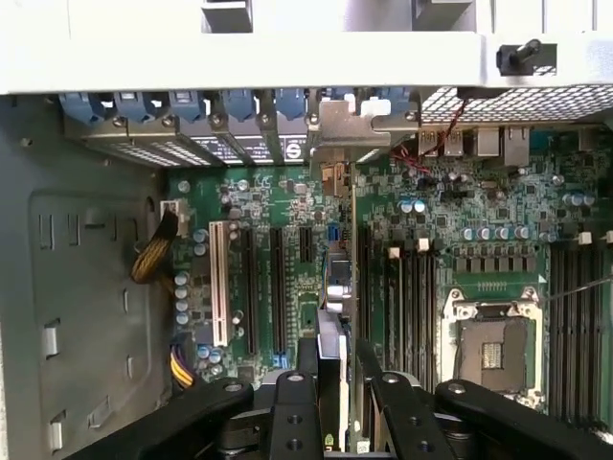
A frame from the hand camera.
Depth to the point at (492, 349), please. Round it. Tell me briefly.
Depth: 0.28 meters.
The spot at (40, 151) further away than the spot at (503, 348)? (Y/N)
N
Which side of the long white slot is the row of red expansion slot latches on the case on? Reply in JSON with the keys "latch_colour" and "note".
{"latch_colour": "blue", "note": "The latches are blue, not red, and they run along the back edge of the case, above the white slot in the photo."}
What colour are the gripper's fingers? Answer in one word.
Black
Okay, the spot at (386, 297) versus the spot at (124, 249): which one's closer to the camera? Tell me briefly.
Closer: the spot at (124, 249)
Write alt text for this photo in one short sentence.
A robot gripper reaches into an open computer case, over the expansion card slots on its circuit board.
